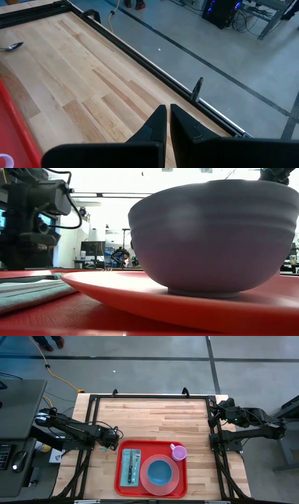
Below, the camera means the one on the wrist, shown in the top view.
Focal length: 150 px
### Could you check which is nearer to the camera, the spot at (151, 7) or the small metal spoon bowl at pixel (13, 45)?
The small metal spoon bowl at pixel (13, 45) is closer to the camera.

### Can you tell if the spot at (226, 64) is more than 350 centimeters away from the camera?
nope

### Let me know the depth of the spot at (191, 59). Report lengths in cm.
It's 196.8 centimeters away.

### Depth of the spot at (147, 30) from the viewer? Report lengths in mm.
2298 millimeters or so.

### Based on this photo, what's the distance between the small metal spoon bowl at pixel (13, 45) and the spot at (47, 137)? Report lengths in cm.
They're about 38.9 centimeters apart.

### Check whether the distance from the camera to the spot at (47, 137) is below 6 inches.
nope

